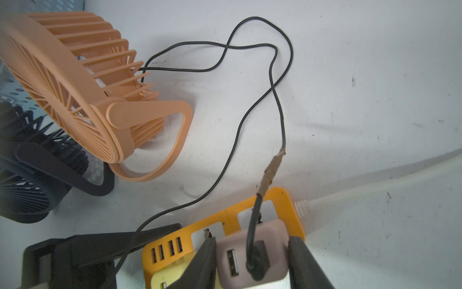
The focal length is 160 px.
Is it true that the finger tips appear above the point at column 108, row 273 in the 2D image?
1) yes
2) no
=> 1) yes
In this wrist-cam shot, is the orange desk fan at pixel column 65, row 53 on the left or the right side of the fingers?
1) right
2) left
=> 2) left
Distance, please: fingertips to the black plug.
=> 2.0 cm
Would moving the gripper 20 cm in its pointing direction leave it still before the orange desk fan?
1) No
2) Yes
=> 1) No
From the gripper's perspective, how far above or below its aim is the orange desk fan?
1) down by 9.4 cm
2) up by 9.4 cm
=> 2) up by 9.4 cm
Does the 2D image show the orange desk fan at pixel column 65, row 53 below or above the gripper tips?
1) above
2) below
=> 1) above
